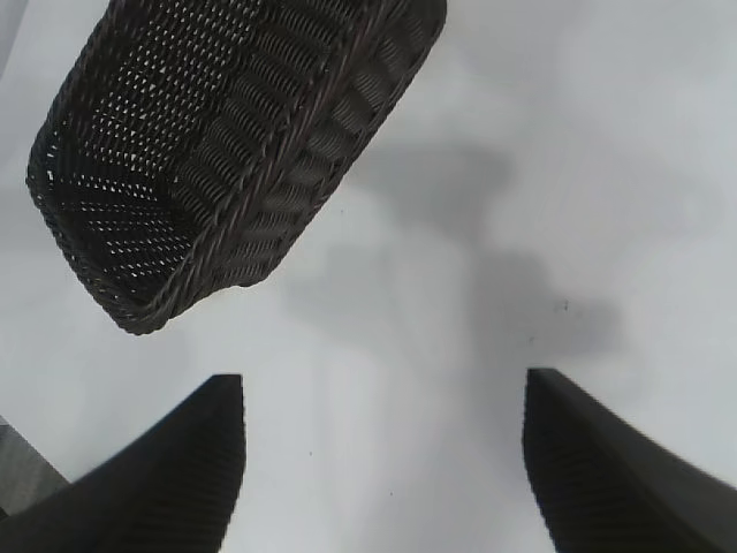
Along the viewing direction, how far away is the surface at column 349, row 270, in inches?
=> 14 inches.
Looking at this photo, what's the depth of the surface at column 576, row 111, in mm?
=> 319 millimetres.
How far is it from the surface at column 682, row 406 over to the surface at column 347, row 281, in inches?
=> 8 inches.
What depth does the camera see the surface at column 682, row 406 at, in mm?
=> 267 millimetres.
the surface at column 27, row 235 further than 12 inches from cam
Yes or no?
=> Yes.
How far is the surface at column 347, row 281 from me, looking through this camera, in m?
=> 0.37 metres.
